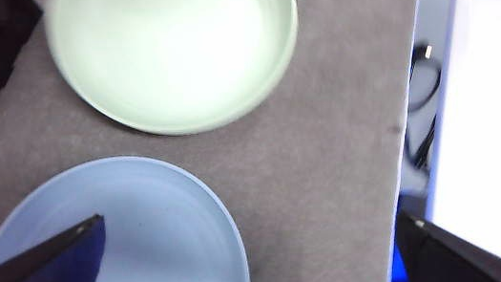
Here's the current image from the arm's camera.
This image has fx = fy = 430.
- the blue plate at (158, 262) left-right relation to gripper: left
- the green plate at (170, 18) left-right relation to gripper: left
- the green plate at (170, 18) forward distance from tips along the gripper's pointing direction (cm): 32.4
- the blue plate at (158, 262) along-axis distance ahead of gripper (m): 0.162
